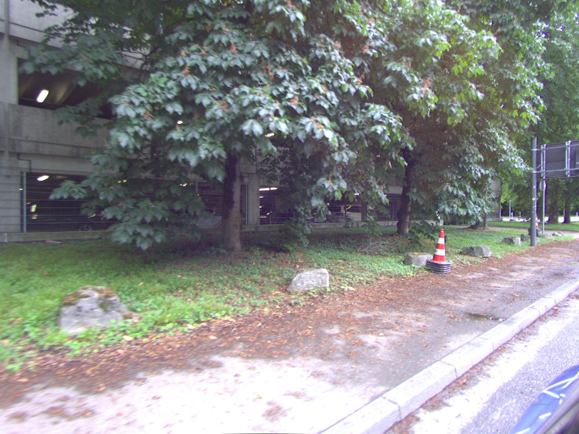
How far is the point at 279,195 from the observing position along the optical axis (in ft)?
24.1

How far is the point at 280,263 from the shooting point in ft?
24.6

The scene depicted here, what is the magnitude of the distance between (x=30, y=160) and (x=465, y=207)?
1154 centimetres

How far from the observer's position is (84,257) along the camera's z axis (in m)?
6.54

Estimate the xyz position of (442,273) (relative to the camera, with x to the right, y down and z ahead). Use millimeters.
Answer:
(3272, 1177, 7981)

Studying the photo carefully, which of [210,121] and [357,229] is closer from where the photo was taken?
[210,121]

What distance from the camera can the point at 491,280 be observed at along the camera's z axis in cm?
736

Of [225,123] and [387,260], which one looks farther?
[387,260]

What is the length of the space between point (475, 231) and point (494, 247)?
19.2 feet

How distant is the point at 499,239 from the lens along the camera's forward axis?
49.0 ft

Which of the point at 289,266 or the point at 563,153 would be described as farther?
the point at 563,153

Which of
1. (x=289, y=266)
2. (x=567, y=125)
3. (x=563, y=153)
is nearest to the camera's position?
(x=289, y=266)

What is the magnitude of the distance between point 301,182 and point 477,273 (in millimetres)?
4538

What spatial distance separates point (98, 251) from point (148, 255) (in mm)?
1234

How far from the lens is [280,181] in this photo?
7.16 m

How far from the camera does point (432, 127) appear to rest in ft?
41.4

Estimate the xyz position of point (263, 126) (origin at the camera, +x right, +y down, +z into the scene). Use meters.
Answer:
(-0.29, -0.95, 3.90)

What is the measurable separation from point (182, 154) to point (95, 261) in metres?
3.26

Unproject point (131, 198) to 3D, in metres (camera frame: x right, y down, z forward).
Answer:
(-2.42, -0.27, 5.35)

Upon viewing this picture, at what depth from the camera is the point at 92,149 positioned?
5.76 metres

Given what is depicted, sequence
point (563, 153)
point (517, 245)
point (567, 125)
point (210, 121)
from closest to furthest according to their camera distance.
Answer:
point (210, 121), point (517, 245), point (563, 153), point (567, 125)

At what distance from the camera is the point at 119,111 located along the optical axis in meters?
4.01

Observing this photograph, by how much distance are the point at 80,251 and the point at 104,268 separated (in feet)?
6.92
